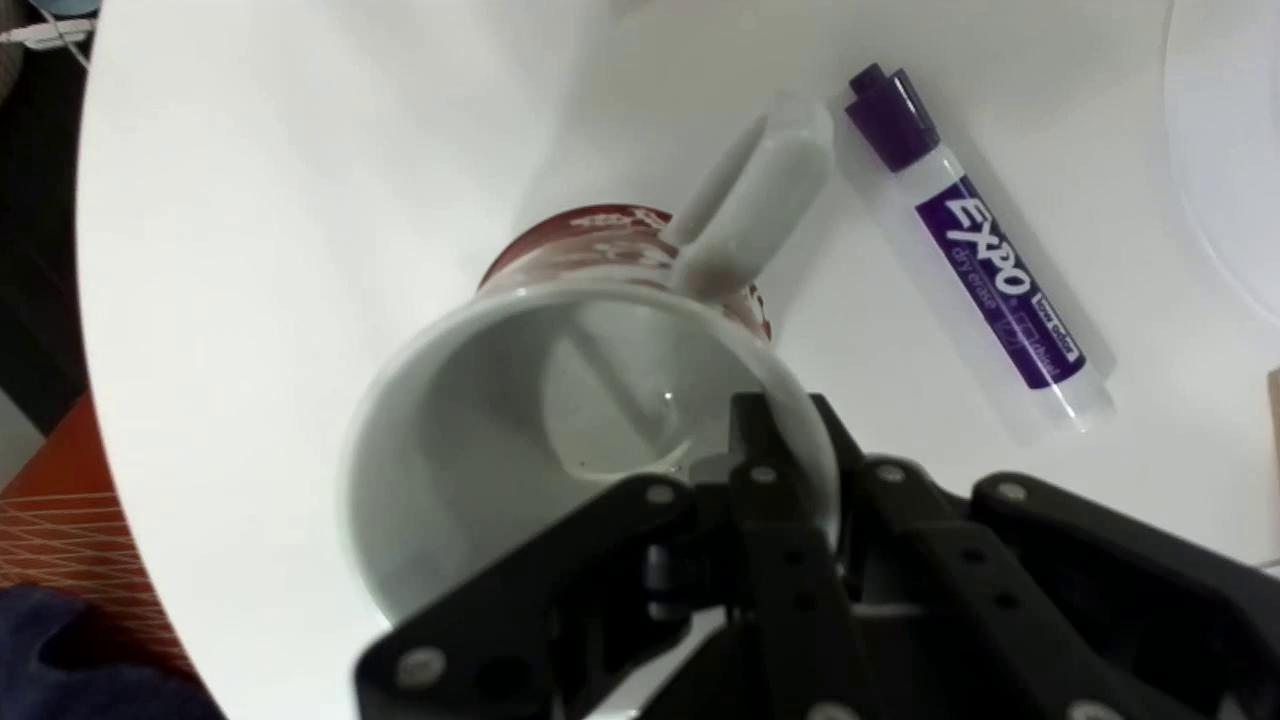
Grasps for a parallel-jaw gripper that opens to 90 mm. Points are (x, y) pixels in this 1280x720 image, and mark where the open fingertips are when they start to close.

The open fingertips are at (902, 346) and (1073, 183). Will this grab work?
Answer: Yes

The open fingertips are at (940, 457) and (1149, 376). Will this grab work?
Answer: No

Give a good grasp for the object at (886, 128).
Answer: [[920, 295], [1041, 218]]

